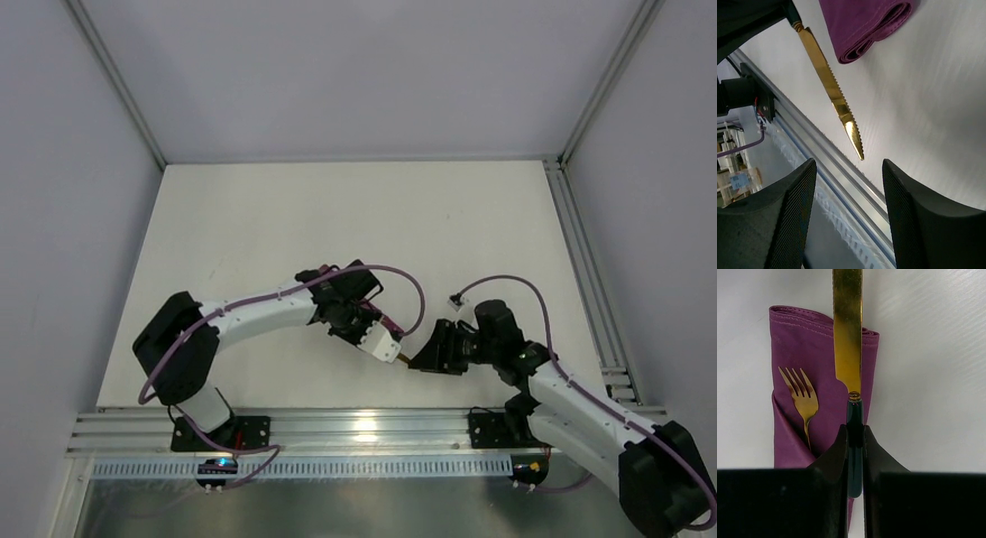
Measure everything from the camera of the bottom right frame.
The camera sees the gold knife at pixel (x=847, y=330) at a depth of 12.0 centimetres.
From where the picture was taken, the surface at (x=906, y=279) is about 14.1 centimetres away.
Along the camera's viewing axis, the small gold fork at pixel (x=800, y=389) is 18.3 centimetres out.
The real-world distance between the small gold fork at pixel (x=800, y=389) and the slim case at pixel (x=821, y=364) is approximately 3.2 centimetres.
Looking through the camera, the slim case at pixel (x=821, y=364) is about 16.5 centimetres away.
The surface at (x=932, y=403) lies at a distance from the gold knife at pixel (x=847, y=330) of about 9.4 centimetres.
